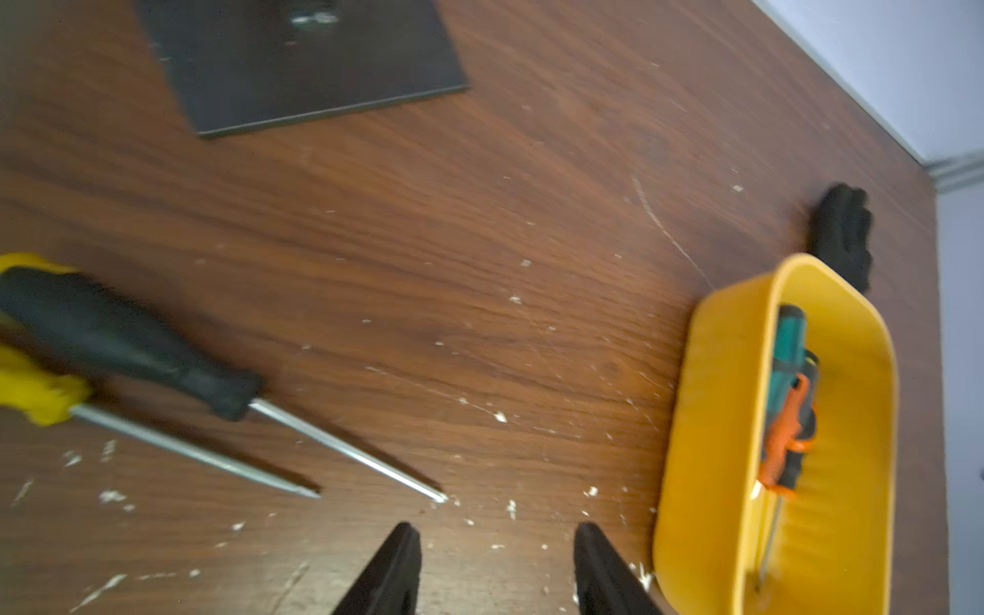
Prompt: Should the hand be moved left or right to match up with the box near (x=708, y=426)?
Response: right

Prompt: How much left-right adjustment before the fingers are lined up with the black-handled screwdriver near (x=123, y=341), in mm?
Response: left: 133 millimetres

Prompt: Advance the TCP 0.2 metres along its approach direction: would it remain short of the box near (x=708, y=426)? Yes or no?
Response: no

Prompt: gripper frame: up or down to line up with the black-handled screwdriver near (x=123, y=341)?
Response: up

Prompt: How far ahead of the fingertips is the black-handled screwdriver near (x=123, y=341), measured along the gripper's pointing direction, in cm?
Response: 5 centimetres

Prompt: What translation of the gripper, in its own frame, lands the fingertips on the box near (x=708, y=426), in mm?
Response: right: 133 millimetres, down: 57 millimetres, forward: 104 millimetres

